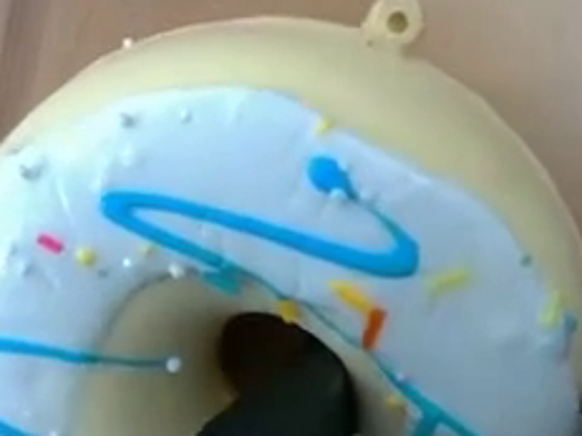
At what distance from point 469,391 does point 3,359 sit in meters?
0.051

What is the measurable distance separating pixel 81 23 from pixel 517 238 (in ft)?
0.227

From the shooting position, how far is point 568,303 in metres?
0.083

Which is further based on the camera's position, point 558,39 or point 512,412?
point 558,39

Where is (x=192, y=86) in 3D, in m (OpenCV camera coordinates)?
(-0.009, -0.013, 0.083)

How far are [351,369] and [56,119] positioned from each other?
4.1 centimetres

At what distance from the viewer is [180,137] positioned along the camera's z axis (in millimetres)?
82

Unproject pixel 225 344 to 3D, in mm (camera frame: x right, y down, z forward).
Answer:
(-8, 16, 102)

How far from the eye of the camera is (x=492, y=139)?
87mm

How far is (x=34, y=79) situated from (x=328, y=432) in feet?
0.228

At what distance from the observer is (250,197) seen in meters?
0.081

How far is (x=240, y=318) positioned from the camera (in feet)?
0.330

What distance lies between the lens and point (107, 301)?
89 millimetres

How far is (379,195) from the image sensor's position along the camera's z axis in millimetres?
79

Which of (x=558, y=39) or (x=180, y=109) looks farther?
(x=558, y=39)

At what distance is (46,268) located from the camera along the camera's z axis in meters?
0.089

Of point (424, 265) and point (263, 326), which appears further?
point (263, 326)

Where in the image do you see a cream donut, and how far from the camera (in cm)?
(258, 270), 8.3 cm
